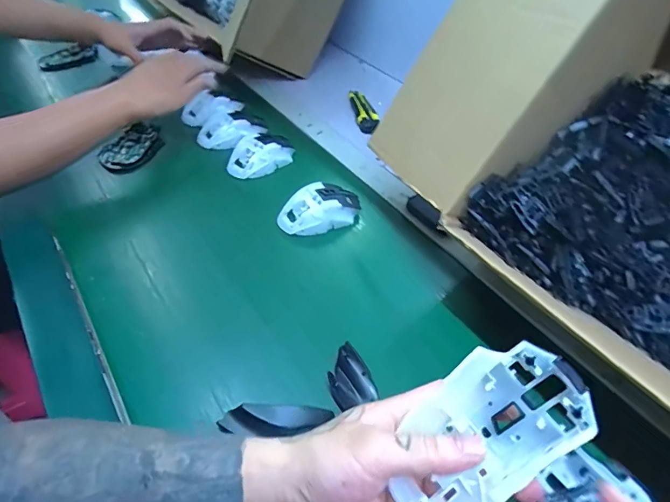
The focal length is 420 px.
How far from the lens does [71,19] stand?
0.704 metres

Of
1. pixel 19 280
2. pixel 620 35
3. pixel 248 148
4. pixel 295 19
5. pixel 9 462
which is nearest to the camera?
pixel 9 462

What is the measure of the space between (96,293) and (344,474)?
1.206 feet

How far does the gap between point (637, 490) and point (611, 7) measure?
15.18 inches

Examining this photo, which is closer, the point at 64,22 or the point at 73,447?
the point at 73,447

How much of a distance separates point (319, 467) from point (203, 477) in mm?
76

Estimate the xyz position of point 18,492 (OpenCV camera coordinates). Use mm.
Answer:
(-190, 145, 252)

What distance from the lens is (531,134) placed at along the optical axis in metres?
0.410

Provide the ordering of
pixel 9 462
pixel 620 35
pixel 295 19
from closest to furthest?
pixel 9 462
pixel 620 35
pixel 295 19

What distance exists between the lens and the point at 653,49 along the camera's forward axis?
0.450 m

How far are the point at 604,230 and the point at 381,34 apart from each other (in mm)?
707

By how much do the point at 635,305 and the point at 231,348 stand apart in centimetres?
53.1

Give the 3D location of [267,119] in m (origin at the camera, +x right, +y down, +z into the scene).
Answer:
(-0.116, -0.227, 0.722)

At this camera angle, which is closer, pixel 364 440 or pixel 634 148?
pixel 364 440

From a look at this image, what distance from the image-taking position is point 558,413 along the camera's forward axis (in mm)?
225

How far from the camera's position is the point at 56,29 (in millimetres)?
697

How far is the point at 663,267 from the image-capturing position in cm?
40.4

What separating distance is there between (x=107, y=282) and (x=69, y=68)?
2.085ft

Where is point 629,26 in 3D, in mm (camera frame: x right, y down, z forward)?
(274, -208, 389)

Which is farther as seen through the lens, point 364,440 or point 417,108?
point 417,108

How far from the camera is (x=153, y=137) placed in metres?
0.677

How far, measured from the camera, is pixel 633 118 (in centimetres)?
42.5

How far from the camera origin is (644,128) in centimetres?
41.7
